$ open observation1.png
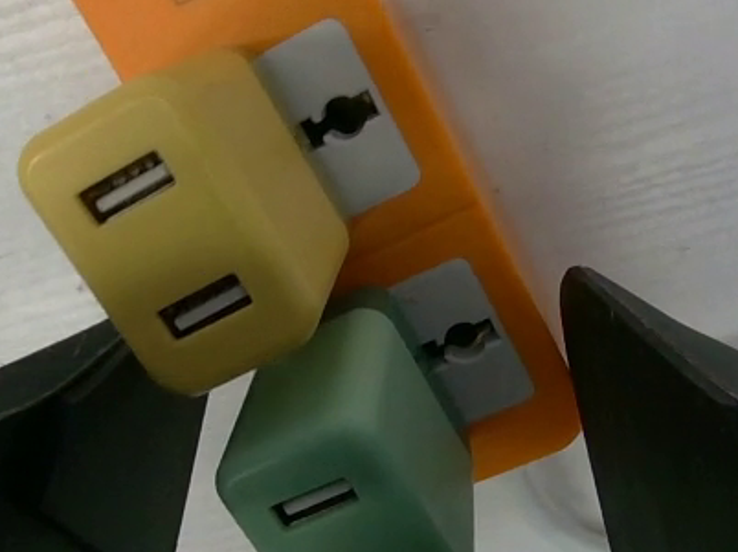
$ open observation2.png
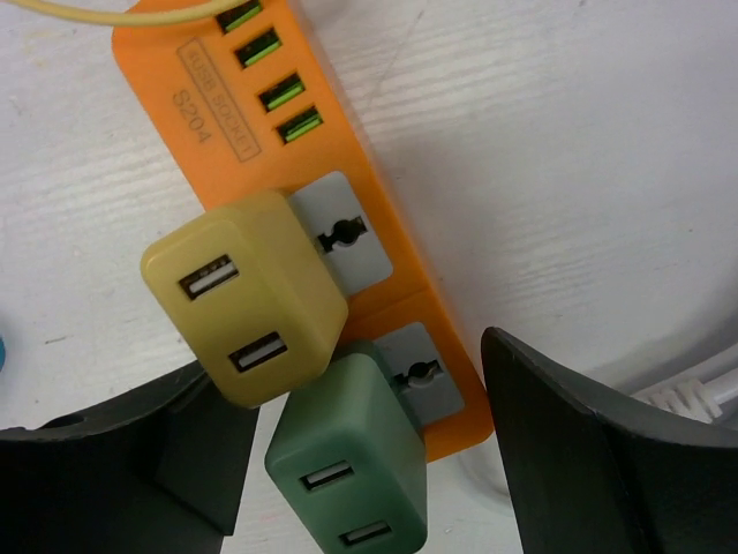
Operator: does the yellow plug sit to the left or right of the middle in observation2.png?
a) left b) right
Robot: a)
